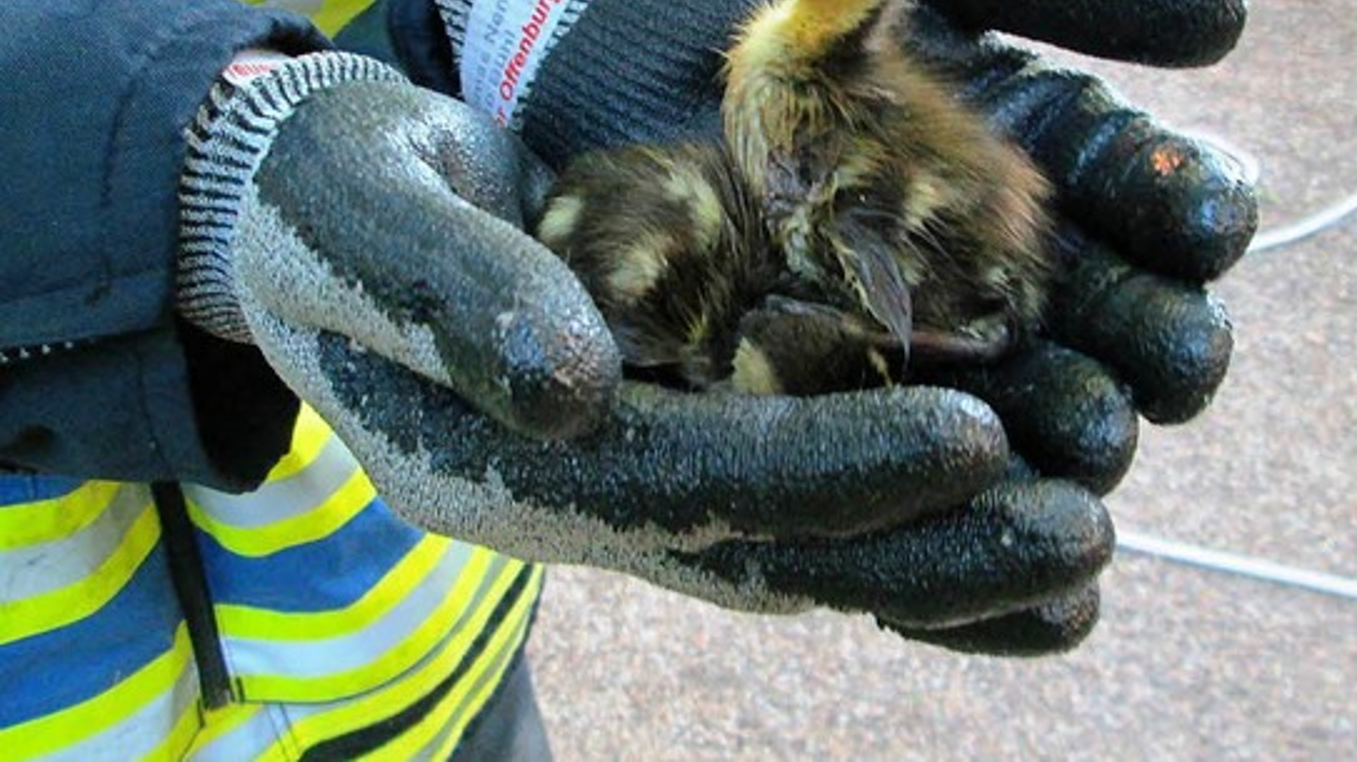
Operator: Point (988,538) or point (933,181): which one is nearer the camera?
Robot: Point (988,538).
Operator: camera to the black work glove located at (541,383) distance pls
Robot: 0.547 m.
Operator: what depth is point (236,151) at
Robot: 0.607 m.
